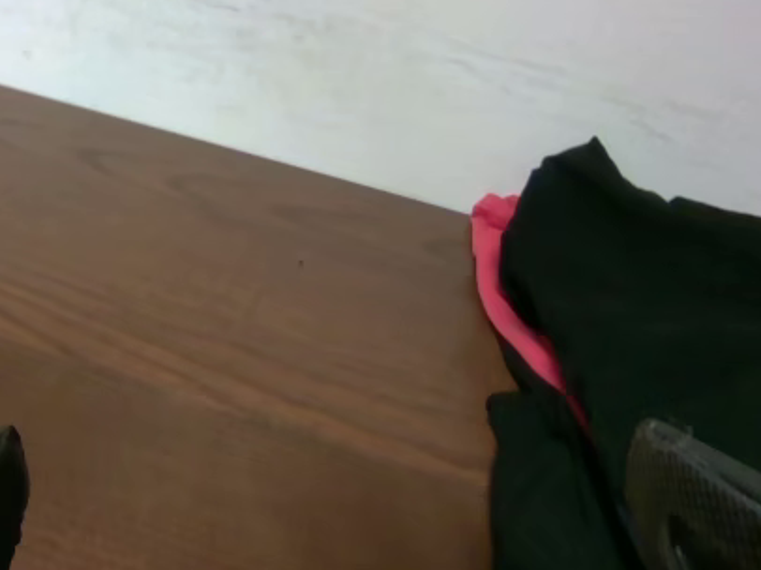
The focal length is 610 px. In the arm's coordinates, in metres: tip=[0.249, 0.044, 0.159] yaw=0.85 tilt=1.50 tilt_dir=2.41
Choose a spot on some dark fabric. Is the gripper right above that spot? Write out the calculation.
Dark fabric: at (720, 334)
Spot straight below the gripper: below the image
Error right in the image ≈ 0.290 m
Error up in the image ≈ 0.267 m
Image right, in the arm's axes = (cos(yaw), sin(yaw)) = (cos(0.85), sin(0.85)) = (0.660, 0.751)
Image up, in the arm's axes = (-sin(yaw), cos(yaw)) = (-0.751, 0.660)
Move = error right × image right + error up × image up = 0.290 × (0.660, 0.751) + 0.267 × (-0.751, 0.660) = (-0.009, 0.394) m
Goal = tip + move = (0.249, 0.044) + (-0.009, 0.394) = (0.240, 0.438) m
Distance to move = √((-0.009)² + 0.394²) = 0.394 m
Lined up (within 0.02 m)? 0.394 ≥ 0.02, so no
